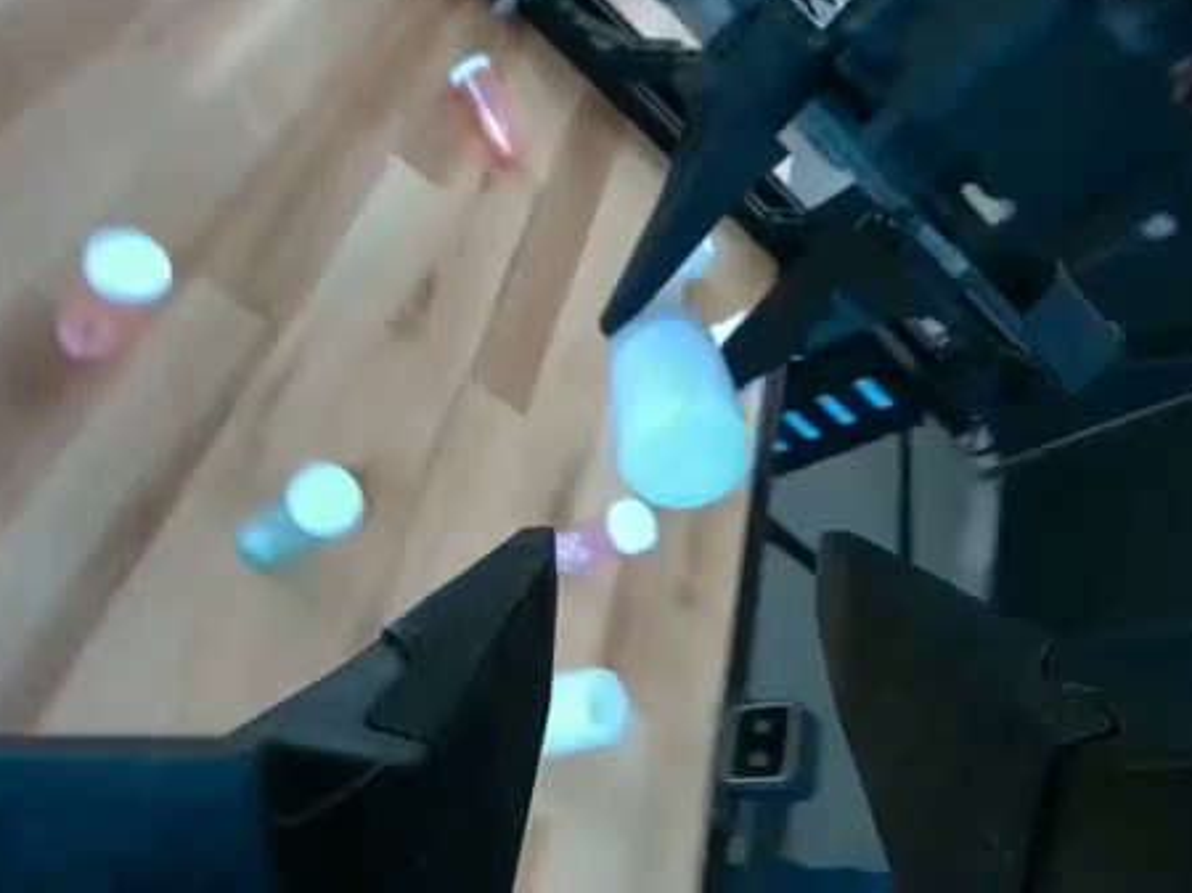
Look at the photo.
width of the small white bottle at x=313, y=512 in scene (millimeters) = 25
